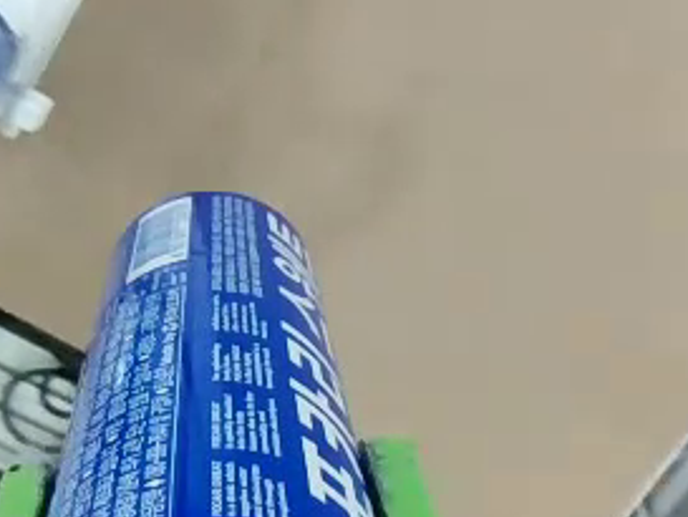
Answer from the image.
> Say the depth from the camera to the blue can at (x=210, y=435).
4.6 in.
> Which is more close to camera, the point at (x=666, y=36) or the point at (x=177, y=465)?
The point at (x=177, y=465).
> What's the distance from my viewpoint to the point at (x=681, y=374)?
22.3 in.
